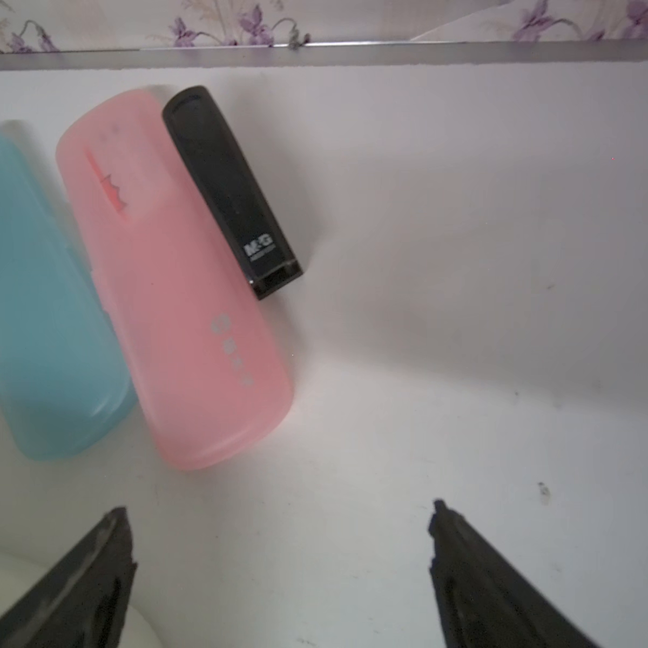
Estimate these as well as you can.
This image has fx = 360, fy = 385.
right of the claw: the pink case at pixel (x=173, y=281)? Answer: No.
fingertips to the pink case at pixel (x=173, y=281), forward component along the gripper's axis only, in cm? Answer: 12.4 centimetres.
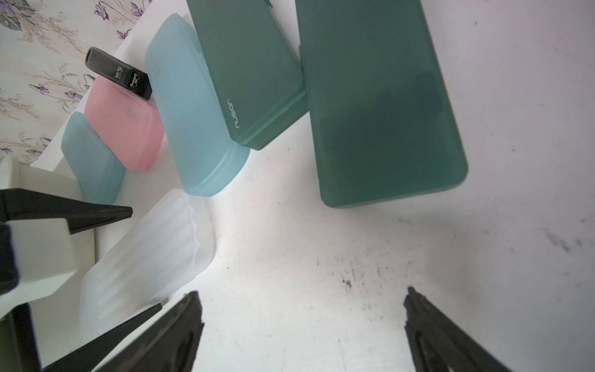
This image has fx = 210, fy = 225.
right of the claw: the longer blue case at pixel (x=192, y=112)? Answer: No.
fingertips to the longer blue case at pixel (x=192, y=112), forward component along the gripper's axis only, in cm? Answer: 14.5 centimetres.
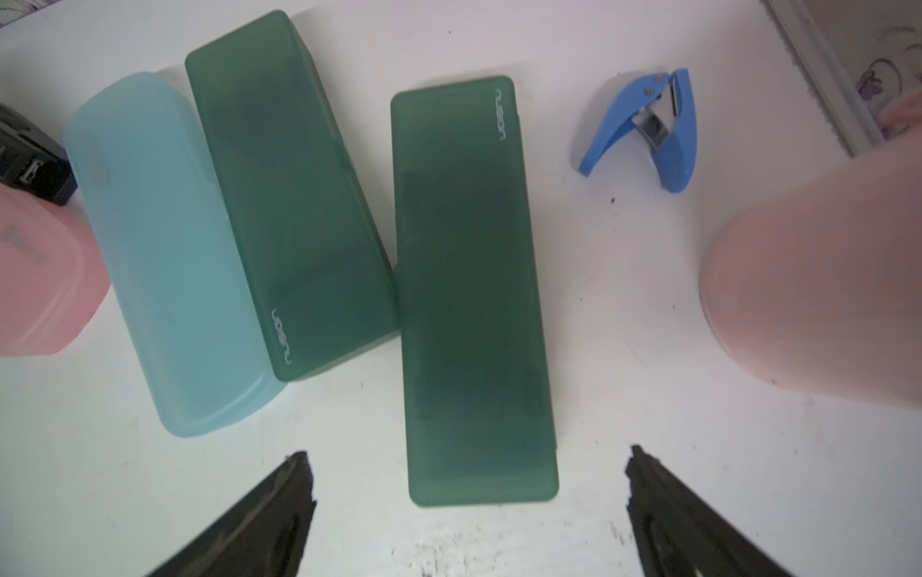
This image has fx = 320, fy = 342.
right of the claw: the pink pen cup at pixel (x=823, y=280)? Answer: Yes.
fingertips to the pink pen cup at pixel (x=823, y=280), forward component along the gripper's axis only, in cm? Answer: 3.9 centimetres.
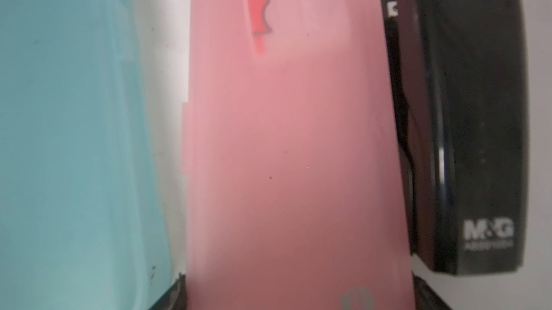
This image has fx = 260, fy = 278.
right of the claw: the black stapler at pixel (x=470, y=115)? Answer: Yes.
